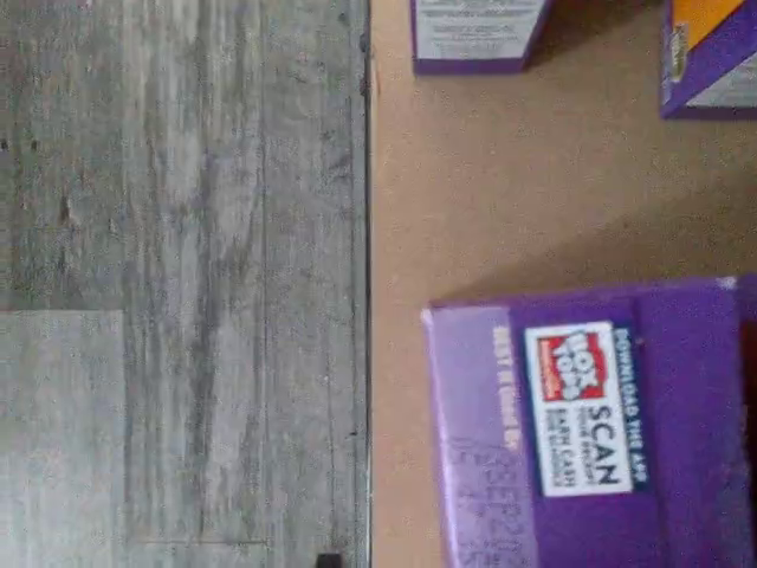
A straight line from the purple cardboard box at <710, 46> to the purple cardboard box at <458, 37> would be 9 centimetres long.
